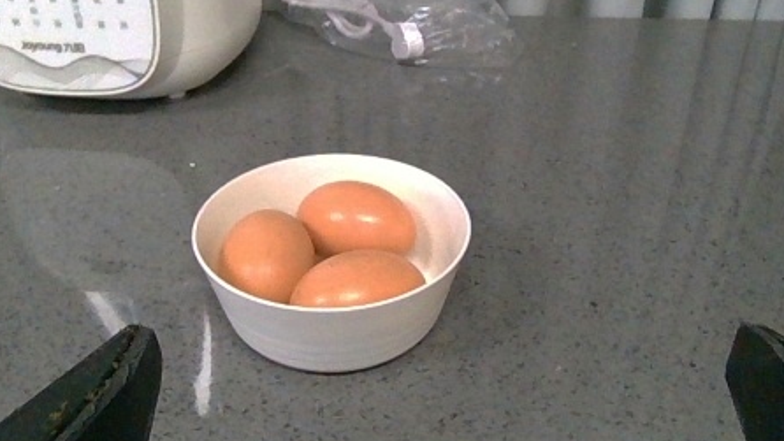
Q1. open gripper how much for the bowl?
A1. 0.11 m

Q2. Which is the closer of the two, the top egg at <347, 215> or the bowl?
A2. the bowl

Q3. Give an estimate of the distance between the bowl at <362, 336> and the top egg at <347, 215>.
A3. 0.07 m

